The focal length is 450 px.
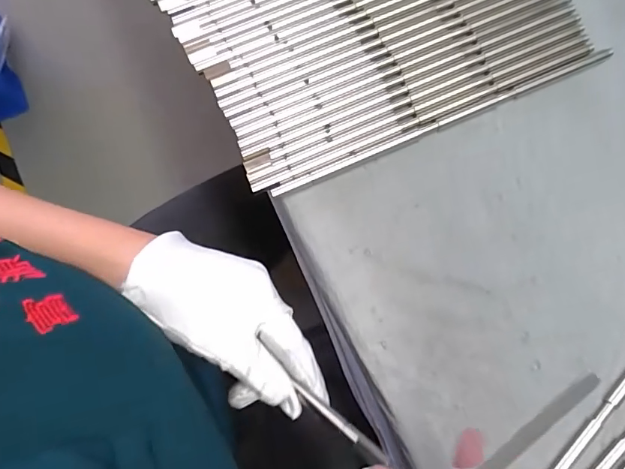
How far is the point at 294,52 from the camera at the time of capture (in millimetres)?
317

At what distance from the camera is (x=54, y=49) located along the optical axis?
1128 millimetres

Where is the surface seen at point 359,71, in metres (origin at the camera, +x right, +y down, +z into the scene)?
(0.033, -0.114, 0.317)

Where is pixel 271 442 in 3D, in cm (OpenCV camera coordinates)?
(-3.4, 17.7, 38.7)

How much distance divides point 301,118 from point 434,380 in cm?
19.1

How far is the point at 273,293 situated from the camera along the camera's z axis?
263mm

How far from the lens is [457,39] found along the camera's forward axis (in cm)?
32.0

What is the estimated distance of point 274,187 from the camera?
0.986 ft

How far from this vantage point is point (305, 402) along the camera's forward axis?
255 millimetres

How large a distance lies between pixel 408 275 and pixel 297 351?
0.291 ft

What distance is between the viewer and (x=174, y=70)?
113.4 centimetres

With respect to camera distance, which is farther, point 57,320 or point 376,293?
point 376,293

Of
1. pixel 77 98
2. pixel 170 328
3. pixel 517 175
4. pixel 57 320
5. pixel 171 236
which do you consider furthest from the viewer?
pixel 77 98

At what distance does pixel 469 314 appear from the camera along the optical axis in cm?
28.8

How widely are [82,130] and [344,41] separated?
101.4cm

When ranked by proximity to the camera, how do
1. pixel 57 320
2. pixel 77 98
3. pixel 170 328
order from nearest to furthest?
pixel 57 320
pixel 170 328
pixel 77 98

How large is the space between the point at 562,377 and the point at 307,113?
0.234 meters

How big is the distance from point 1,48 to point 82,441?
3.512 feet

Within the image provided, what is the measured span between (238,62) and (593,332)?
294 millimetres

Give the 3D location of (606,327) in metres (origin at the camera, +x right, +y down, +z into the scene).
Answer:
(0.184, 0.058, 0.282)

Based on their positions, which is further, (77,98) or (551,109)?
(77,98)

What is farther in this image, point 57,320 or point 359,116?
point 359,116

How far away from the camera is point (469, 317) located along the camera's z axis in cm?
28.7
